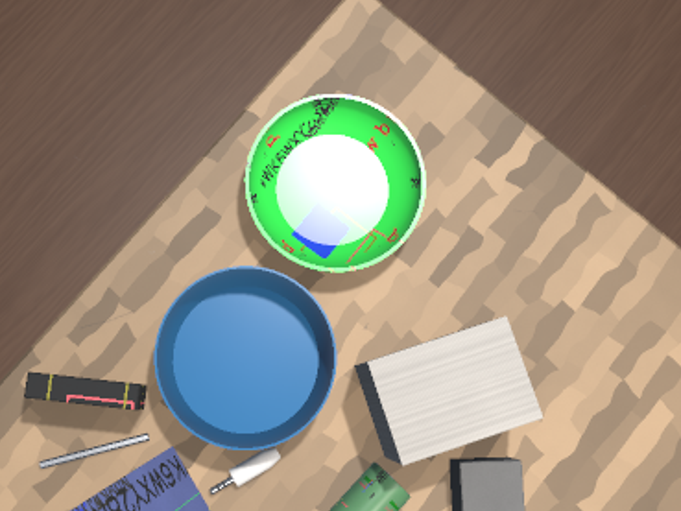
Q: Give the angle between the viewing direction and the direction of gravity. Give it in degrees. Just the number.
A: 8
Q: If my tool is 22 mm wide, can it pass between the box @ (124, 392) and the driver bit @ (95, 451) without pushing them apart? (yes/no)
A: No
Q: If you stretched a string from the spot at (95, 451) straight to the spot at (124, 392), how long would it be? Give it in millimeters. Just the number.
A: 53
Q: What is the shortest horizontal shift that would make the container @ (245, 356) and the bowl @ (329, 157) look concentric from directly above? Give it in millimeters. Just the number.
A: 104
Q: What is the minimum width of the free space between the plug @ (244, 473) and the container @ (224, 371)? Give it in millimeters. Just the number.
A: 7
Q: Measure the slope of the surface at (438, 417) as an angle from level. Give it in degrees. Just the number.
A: 0
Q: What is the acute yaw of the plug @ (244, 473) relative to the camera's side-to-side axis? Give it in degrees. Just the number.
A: 31
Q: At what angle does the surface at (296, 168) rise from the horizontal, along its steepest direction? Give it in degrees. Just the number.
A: 0
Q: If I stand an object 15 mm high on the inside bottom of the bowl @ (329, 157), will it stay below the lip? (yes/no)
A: Yes
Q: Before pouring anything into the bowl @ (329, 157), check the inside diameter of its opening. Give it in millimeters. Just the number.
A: 92
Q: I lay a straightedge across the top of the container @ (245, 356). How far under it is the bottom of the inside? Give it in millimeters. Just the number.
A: 38
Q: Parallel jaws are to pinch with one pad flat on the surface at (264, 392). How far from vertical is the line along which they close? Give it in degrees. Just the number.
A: 0
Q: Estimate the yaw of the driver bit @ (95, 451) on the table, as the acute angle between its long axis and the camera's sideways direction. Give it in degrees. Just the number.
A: 15
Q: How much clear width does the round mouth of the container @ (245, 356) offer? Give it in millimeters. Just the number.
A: 90
